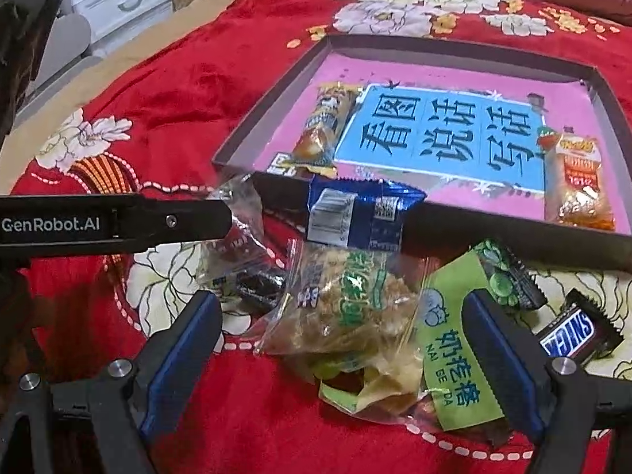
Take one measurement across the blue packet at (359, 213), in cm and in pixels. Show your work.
Real size ~ 4.9 cm
Endpoints: (308, 210), (404, 216)
Apparent size = sqrt((404 - 308)**2 + (216 - 210)**2) = 96 px
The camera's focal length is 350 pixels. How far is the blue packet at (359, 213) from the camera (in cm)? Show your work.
Depth = focal length * real size / apparent size = 350 * 4.9 / 96 = 17.9 cm
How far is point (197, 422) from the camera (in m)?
0.146
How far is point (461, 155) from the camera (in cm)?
25.0
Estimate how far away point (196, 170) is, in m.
0.263
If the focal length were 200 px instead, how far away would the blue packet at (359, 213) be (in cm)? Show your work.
Depth = focal length * real size / apparent size = 200 * 4.9 / 96 = 10.2 cm
